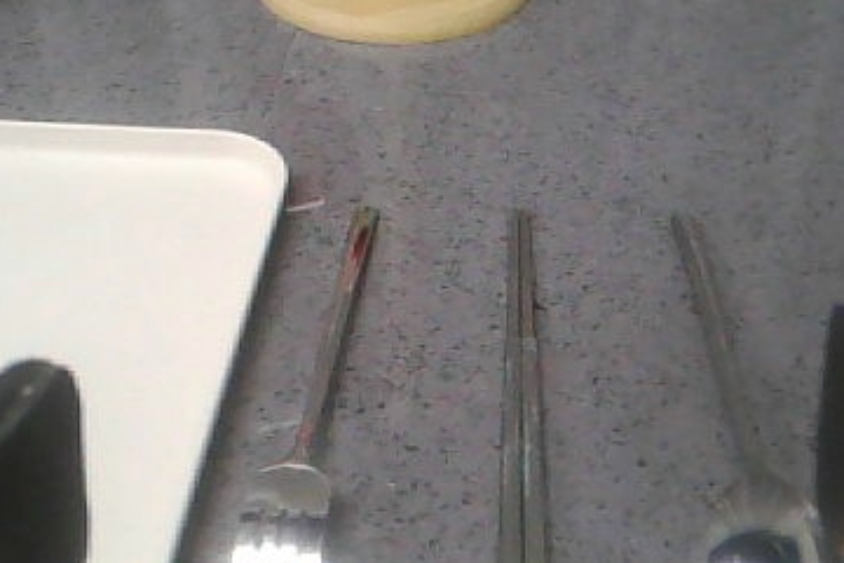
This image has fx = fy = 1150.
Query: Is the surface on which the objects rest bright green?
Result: No, the surface is grey with dark speckles.
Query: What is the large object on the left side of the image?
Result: A white tray
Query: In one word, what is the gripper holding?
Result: Nothing
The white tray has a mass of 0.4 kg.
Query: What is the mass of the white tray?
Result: 0.4 kg
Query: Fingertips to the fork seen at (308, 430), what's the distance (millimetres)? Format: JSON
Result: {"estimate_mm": 254}
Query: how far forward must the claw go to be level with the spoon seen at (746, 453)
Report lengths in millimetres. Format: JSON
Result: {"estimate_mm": 194}
